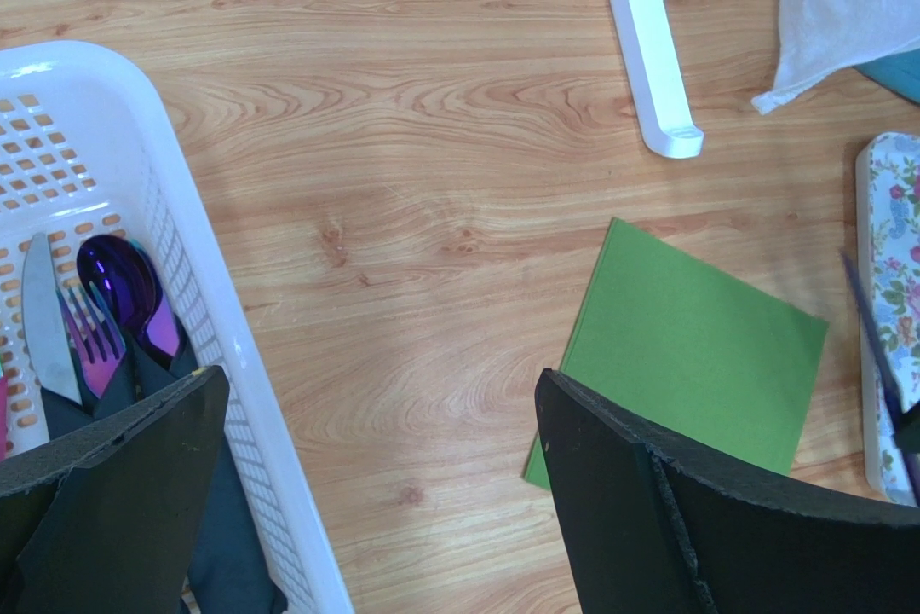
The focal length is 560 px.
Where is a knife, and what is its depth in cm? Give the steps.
Location: (44, 325)
Edge pixels: (28, 248), (58, 394)
Apparent size = sqrt((58 - 28)^2 + (394 - 248)^2) = 149 px
Actual size: about 8.6 cm
Distance from the camera = focal length * actual size / apparent size = 560 * 8.6 / 149 = 32.3 cm
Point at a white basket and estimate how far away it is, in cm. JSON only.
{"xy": [10, 143], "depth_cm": 26.7}
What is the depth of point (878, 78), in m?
0.461
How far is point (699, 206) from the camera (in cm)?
42.0
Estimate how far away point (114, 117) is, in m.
0.255
